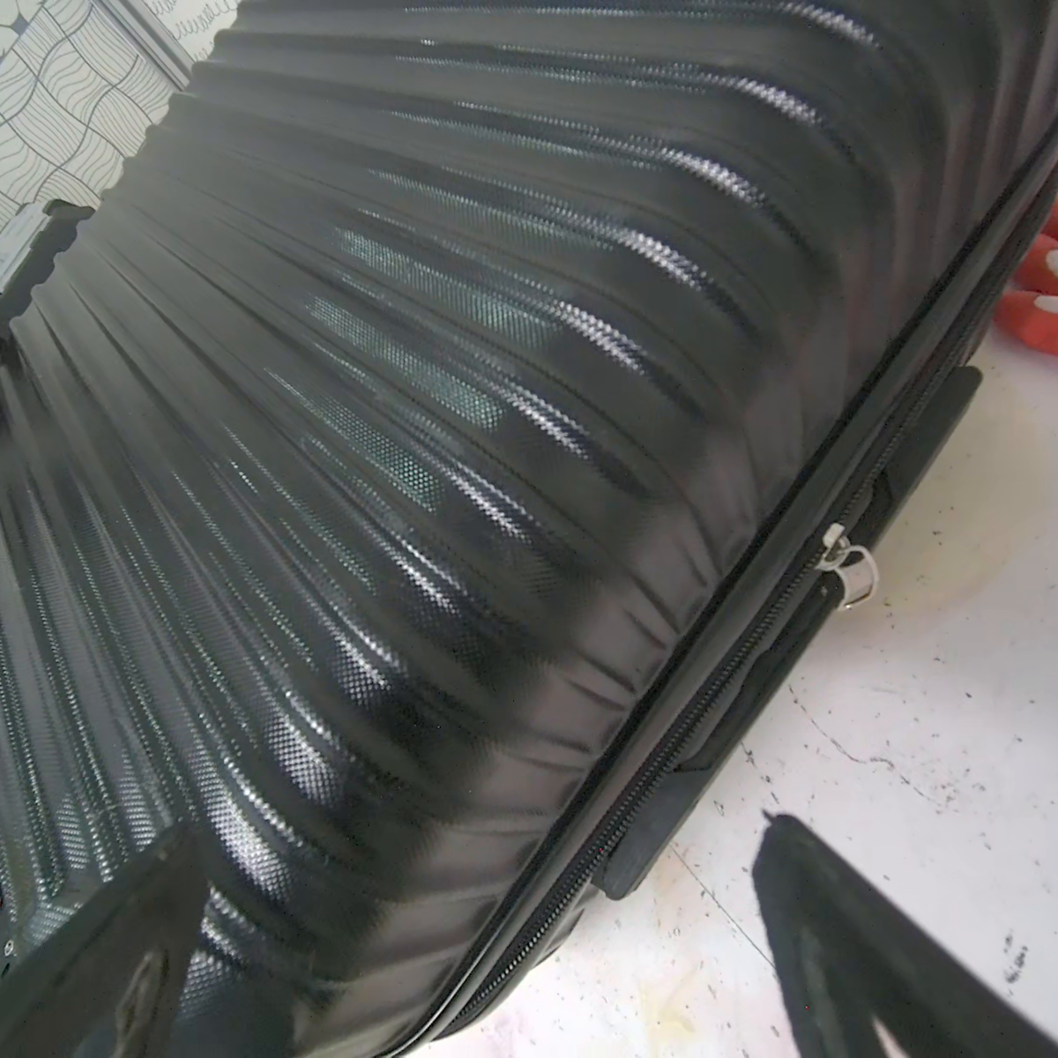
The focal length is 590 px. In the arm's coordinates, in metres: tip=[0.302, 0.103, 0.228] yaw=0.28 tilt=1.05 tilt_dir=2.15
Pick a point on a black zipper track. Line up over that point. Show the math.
Black zipper track: at (577, 875)
Going straight down, the gripper lands at: (695, 874)
Error right in the image ≈ -0.016 m
Error up in the image ≈ -0.001 m
Image right, in the arm's axes = (cos(yaw), sin(yaw)) = (cos(0.28), sin(0.28)) = (0.961, 0.276)
Image up, in the arm's axes = (-sin(yaw), cos(yaw)) = (-0.276, 0.961)
Move = error right * image right + error up * image up = -0.016 * (0.961, 0.276) + (-0.001) * (-0.276, 0.961) = (-0.015, -0.005) m
Goal = tip + move = (0.302, 0.103) + (-0.015, -0.005) = (0.287, 0.098) m
Distance to move = sqrt((-0.015)^2 + (-0.005)^2) = 0.016 m
Lined up to begin with (within 0.02 m)? 0.016 < 0.02, so yes
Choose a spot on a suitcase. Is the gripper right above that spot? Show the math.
Suitcase: at (471, 406)
Going straight down, the gripper lands at: (695, 874)
Error right in the image ≈ 0.006 m (measured parallel to the ground, though from here the point appears left of the landing spot)
Error up in the image ≈ 0.075 m
Image right, in the arm's axes = (cos(yaw), sin(yaw)) = (cos(0.28), sin(0.28)) = (0.961, 0.276)
Image up, in the arm's axes = (-sin(yaw), cos(yaw)) = (-0.276, 0.961)
Move = error right * image right + error up * image up = 0.006 * (0.961, 0.276) + 0.075 * (-0.276, 0.961) = (-0.015, 0.074) m
Goal = tip + move = (0.302, 0.103) + (-0.015, 0.074) = (0.287, 0.177) m
Distance to move = sqrt((-0.015)^2 + 0.074^2) = 0.076 m
Lined up (within 0.02 m)? 0.076 >= 0.02, so no
